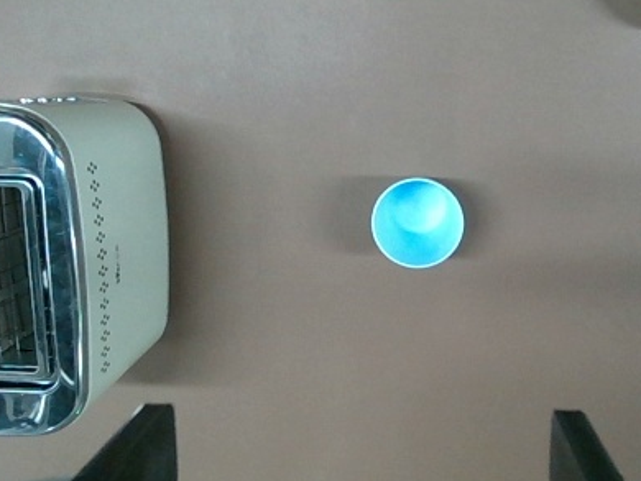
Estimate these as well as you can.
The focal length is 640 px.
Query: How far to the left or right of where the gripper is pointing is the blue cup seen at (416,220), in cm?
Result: 2.1 cm right
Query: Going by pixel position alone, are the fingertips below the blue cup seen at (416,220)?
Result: yes
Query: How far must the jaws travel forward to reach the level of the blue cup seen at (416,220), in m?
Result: 0.446 m
